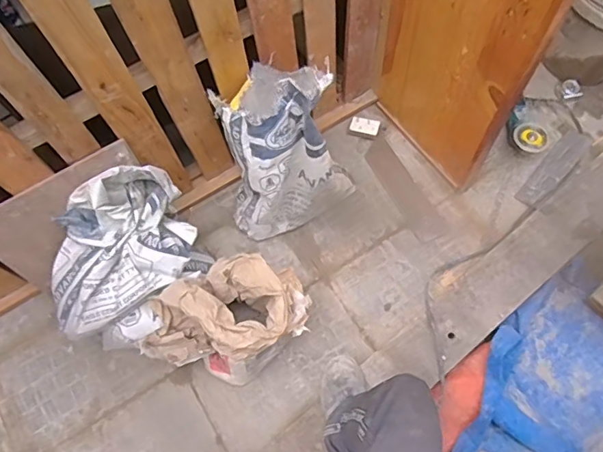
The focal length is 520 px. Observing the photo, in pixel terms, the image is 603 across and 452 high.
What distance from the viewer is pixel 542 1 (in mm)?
906

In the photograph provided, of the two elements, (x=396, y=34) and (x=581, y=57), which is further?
(x=581, y=57)

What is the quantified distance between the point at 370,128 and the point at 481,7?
58.6 centimetres

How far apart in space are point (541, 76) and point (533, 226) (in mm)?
556

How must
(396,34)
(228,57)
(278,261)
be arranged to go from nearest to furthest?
(228,57) < (396,34) < (278,261)

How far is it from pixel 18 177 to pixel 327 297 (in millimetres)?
798

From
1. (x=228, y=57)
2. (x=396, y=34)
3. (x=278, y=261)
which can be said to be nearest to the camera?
(x=228, y=57)

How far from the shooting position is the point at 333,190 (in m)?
1.33

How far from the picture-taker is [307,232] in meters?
1.48

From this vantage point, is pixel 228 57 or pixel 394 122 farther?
pixel 394 122

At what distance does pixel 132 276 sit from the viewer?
1185 millimetres

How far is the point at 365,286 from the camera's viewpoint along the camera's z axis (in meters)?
1.42

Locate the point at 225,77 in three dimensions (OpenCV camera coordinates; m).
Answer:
(-0.175, -0.345, 1.196)

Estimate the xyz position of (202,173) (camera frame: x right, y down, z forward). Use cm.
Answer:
(-28.0, -15.0, 145.8)

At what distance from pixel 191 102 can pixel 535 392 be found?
111.8 centimetres

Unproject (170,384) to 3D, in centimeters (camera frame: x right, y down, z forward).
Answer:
(-33.5, 40.5, 132.0)

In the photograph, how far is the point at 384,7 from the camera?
128.7 centimetres

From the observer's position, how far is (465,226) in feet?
4.81

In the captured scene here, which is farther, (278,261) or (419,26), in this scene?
(278,261)

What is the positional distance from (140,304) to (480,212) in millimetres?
964

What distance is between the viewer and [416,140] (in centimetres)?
154.3

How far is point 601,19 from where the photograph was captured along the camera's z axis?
1397 millimetres

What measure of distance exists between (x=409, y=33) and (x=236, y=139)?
20.37 inches
